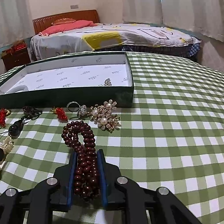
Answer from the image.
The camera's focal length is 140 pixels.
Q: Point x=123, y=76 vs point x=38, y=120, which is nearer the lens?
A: point x=38, y=120
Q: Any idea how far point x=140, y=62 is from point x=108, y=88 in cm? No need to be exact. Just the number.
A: 25
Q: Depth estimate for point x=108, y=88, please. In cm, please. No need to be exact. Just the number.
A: 19
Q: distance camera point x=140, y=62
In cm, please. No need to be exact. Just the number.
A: 39
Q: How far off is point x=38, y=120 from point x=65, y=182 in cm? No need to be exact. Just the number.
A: 15
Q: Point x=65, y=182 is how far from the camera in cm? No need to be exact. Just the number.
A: 7
